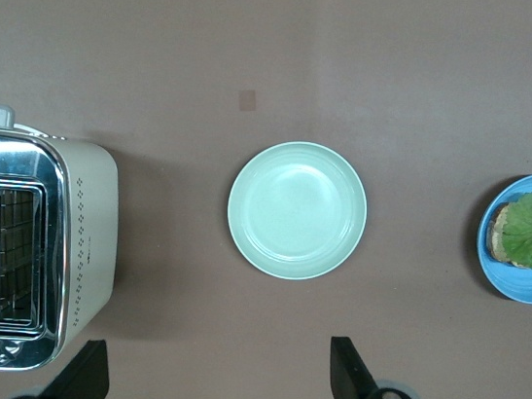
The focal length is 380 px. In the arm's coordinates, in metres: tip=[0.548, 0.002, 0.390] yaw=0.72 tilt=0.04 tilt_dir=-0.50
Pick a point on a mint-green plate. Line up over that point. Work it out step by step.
Mint-green plate: pixel (297, 210)
Where the gripper would land: (235, 215)
Error right in the image ≈ 0.091 m
Error up in the image ≈ 0.004 m
Image right, in the arm's axes = (cos(yaw), sin(yaw)) = (cos(0.72), sin(0.72)) = (0.752, 0.659)
Image up, in the arm's axes = (-sin(yaw), cos(yaw)) = (-0.659, 0.752)
Move = error right × image right + error up × image up = 0.091 × (0.752, 0.659) + 0.004 × (-0.659, 0.752) = (0.066, 0.063) m
Goal = tip + move = (0.548, 0.002) + (0.066, 0.063) = (0.614, 0.065) m
Length of the move = √(0.066² + 0.063²) = 0.091 m
Lined up already (within 0.02 m)? 0.091 ≥ 0.02, so no
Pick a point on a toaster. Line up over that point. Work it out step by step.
Toaster: pixel (46, 190)
Where the gripper would land: (235, 215)
Error right in the image ≈ -0.183 m
Error up in the image ≈ 0.055 m
Image right, in the arm's axes = (cos(yaw), sin(yaw)) = (cos(0.72), sin(0.72)) = (0.752, 0.659)
Image up, in the arm's axes = (-sin(yaw), cos(yaw)) = (-0.659, 0.752)
Move = error right × image right + error up × image up = -0.183 × (0.752, 0.659) + 0.055 × (-0.659, 0.752) = (-0.174, -0.079) m
Goal = tip + move = (0.548, 0.002) + (-0.174, -0.079) = (0.374, -0.077) m
Length of the move = √((-0.174)² + (-0.079)²) = 0.191 m
Lined up already (within 0.02 m)? 0.191 ≥ 0.02, so no
